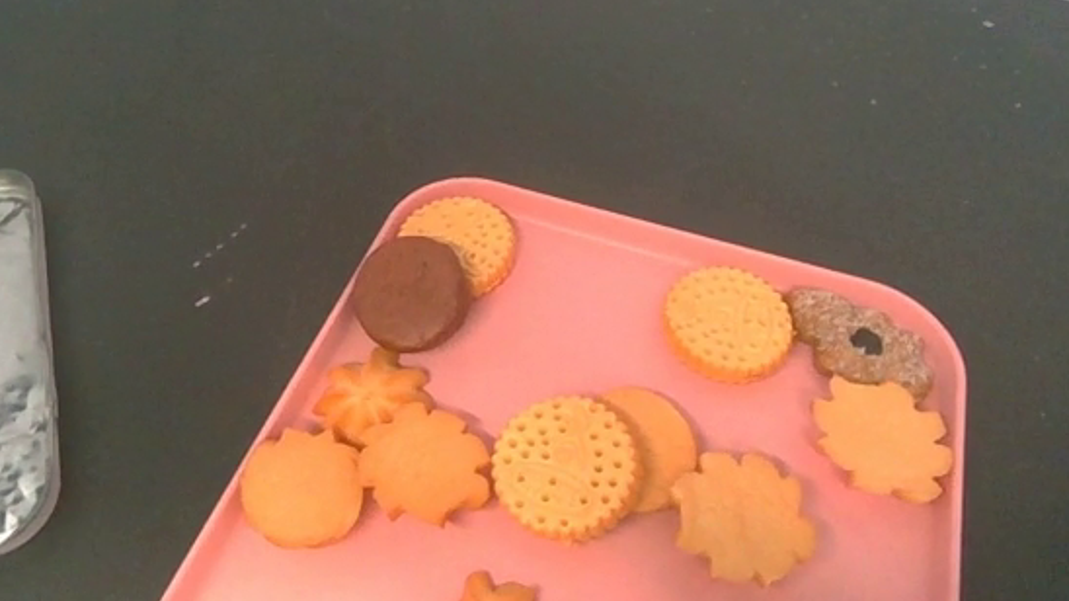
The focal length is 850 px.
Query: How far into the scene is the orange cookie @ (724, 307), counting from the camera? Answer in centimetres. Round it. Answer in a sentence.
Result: It's about 32 centimetres away.
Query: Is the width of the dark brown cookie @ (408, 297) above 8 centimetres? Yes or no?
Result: no
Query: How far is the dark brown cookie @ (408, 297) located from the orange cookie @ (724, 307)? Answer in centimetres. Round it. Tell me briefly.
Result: Roughly 12 centimetres in a straight line.
